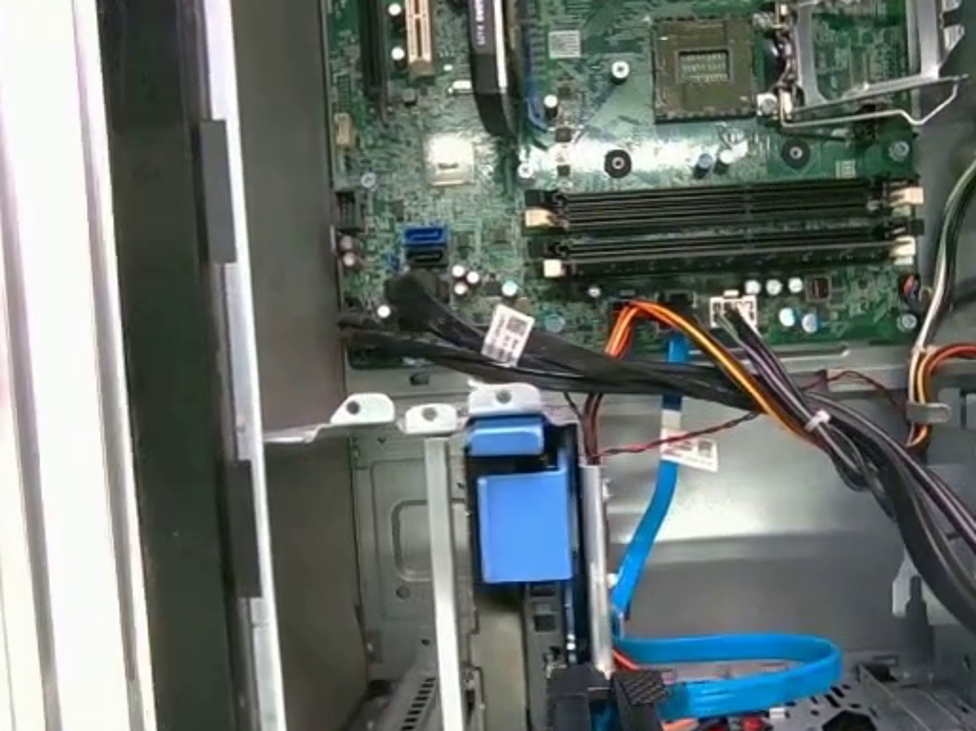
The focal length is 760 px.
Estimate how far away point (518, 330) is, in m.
0.25
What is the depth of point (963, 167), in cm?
32.4
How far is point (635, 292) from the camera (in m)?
0.31
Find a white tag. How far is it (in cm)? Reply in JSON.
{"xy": [508, 332], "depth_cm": 24.9}
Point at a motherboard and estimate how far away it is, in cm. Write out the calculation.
Position in the image: (567, 141)
Edges: (332, 149), (914, 149)
Apparent size = 914 - 332 = 582 px
Actual size: about 24.5 cm
Distance = focal length * actual size / apparent size = 760 * 24.5 / 582 = 32.0 cm
